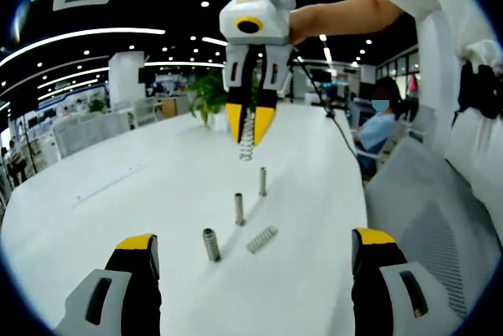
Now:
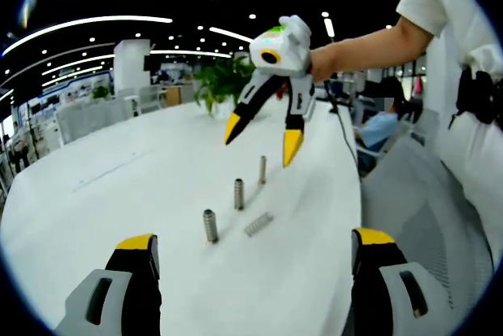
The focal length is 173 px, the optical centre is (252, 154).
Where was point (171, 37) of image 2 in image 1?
[164, 49]
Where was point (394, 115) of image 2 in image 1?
[391, 116]
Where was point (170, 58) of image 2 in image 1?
[164, 70]
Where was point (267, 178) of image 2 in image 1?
[268, 190]
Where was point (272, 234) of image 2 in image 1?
[277, 249]
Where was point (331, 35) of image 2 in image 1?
[324, 39]
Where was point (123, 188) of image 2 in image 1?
[120, 205]
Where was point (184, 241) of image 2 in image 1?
[184, 260]
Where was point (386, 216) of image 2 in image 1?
[392, 220]
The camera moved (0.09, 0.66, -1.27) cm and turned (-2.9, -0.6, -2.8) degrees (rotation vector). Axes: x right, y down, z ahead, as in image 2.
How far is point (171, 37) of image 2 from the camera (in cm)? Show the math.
In image 1: (164, 49)
Lens distortion: too large to triangulate
Depth ≈ 443.8 cm
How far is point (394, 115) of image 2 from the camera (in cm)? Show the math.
In image 1: (391, 116)
Lens distortion: too large to triangulate
Depth ≈ 84.5 cm
